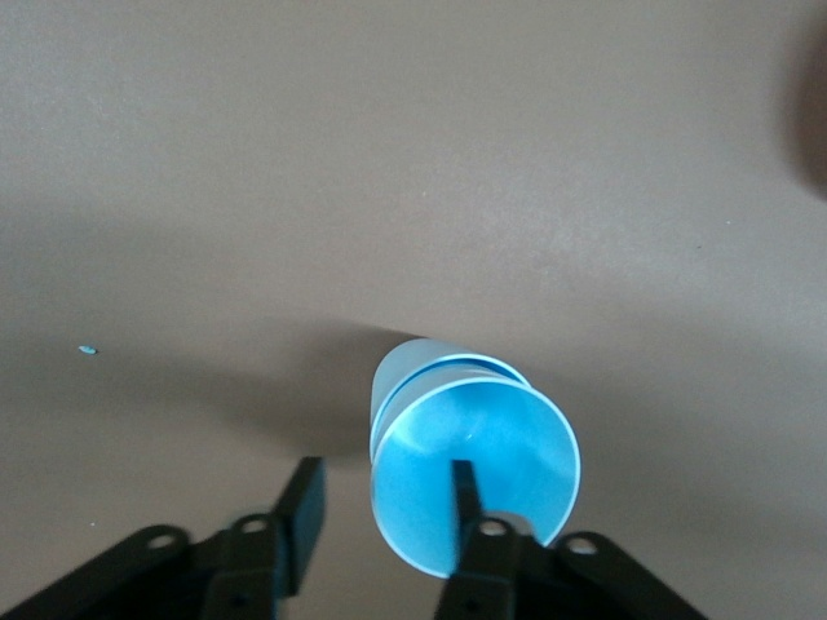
Query: Identify whether the sky-blue cup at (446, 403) is left or right of the gripper in the image. Tell me briefly.
Result: The sky-blue cup? right.
Query: Say the depth of the sky-blue cup. (Unit: inches) Tell me briefly.
Result: Roughly 10.5 in from the viewpoint.
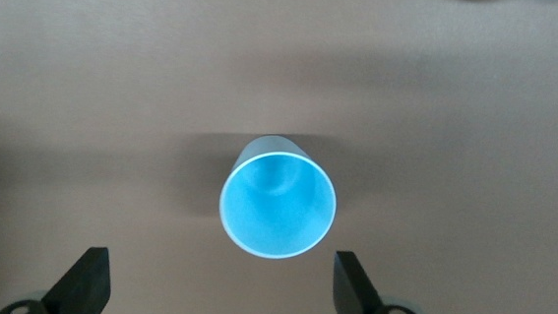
Query: Identify whether the sky-blue cup at (277, 206) is left or right of the gripper in the image. Tell me briefly.
Result: The sky-blue cup at (277, 206)? right.
Query: Say the depth of the sky-blue cup at (277, 206). (Unit: inches) Tell me briefly.
Result: Roughly 12.8 in from the viewpoint.
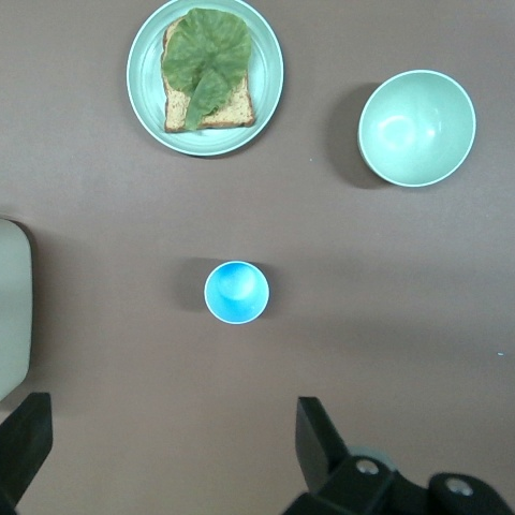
Query: Identify whether the sky-blue cup at (236, 287) is left or right of the gripper in the image. Tell me briefly.
Result: The sky-blue cup at (236, 287)? right.
Query: Say the depth of the sky-blue cup at (236, 287). (Unit: inches) Tell me briefly.
Result: Roughly 22.6 in from the viewpoint.
